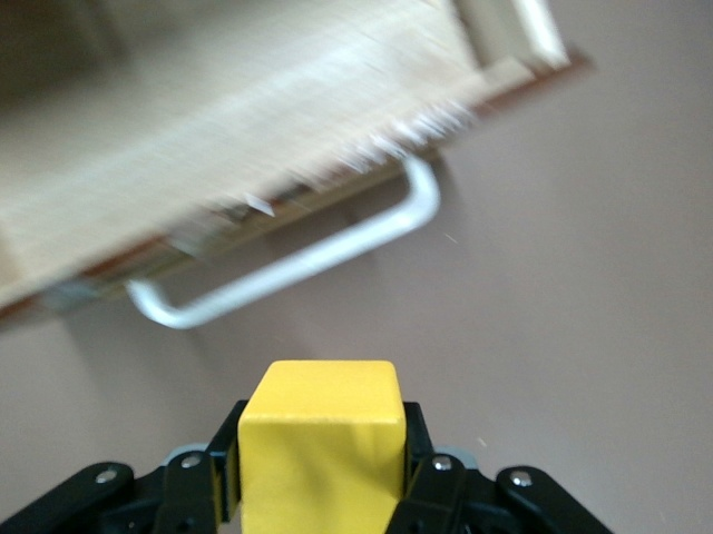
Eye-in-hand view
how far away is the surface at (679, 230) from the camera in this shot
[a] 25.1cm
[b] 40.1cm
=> b
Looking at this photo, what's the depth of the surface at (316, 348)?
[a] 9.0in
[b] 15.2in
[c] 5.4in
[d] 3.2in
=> b
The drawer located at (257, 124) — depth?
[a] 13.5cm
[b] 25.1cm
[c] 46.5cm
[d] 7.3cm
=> b
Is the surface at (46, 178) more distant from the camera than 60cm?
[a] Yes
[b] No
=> b
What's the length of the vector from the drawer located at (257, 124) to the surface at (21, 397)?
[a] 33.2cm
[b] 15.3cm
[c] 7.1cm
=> a
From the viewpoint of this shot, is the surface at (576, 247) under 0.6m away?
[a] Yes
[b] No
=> a
